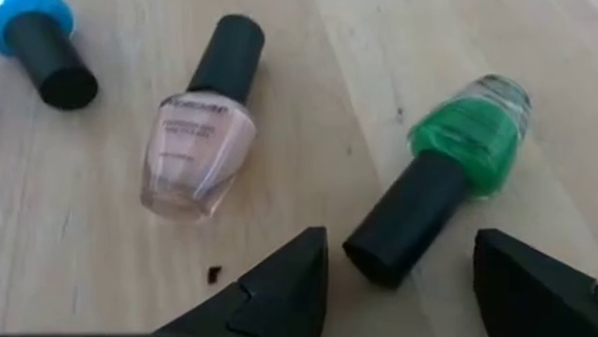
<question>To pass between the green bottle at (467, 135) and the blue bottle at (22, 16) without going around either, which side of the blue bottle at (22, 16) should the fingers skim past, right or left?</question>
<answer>right</answer>
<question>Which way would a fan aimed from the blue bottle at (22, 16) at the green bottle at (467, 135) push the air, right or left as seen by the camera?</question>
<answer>right</answer>
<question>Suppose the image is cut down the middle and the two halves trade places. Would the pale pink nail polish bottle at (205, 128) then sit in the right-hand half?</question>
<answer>yes</answer>
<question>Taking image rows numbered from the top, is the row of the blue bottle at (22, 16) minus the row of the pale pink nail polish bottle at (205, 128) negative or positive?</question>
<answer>negative</answer>
